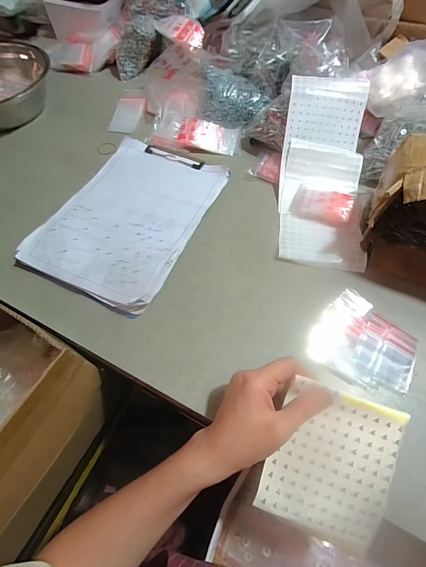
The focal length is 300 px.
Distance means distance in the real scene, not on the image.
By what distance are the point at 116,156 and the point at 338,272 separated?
0.424 metres

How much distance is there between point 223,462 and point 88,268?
29.6 cm

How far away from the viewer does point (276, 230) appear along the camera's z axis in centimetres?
46.3

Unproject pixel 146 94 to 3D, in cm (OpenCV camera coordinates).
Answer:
(-13.4, -38.0, 59.9)

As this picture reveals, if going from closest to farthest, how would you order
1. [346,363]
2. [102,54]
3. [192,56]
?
[346,363] → [192,56] → [102,54]

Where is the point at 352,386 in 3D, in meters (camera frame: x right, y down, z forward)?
(0.163, 0.120, 0.347)

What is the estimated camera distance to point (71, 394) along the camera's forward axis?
0.362m

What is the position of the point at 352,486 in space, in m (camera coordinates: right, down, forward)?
(0.136, 0.199, 0.291)

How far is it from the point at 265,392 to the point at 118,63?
738mm

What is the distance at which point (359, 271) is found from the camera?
42.2 centimetres

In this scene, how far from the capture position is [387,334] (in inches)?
14.62

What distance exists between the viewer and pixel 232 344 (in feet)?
1.227

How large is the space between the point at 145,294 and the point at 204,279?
3.36 inches

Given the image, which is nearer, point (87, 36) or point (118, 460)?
point (118, 460)

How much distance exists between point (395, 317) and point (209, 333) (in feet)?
0.793

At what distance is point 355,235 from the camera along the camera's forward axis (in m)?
0.445

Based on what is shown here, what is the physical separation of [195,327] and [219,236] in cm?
15.0

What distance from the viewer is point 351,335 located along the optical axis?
1.208 ft

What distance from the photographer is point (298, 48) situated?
533 millimetres

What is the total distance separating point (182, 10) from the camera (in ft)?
2.035

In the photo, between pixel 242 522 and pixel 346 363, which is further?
pixel 242 522

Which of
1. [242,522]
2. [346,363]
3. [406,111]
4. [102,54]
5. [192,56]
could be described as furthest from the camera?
[102,54]

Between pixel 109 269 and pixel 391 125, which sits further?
pixel 391 125
